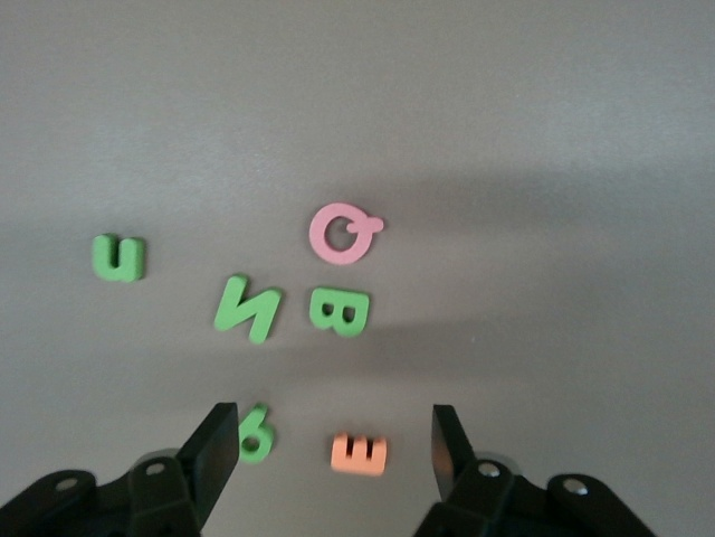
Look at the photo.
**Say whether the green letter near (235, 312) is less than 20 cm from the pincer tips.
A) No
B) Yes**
B)

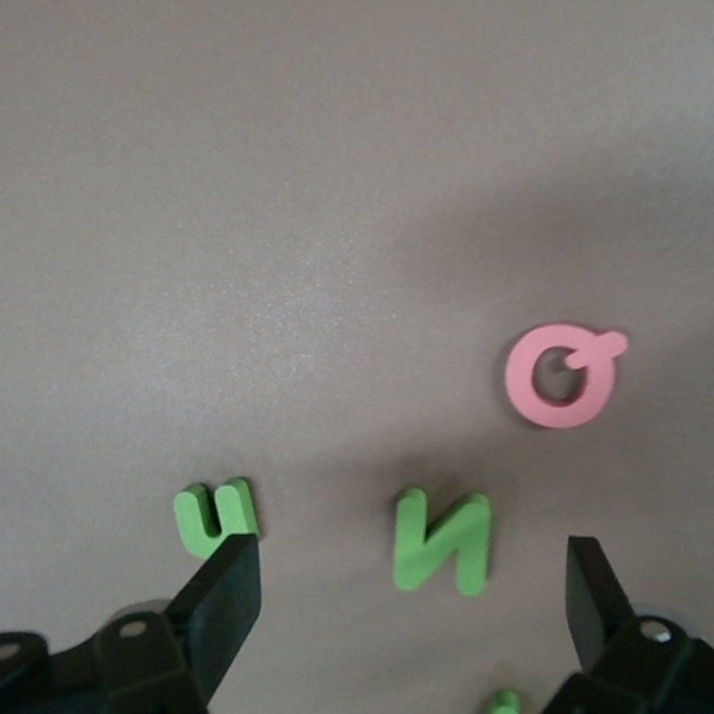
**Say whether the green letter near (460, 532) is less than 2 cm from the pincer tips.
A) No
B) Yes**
A)

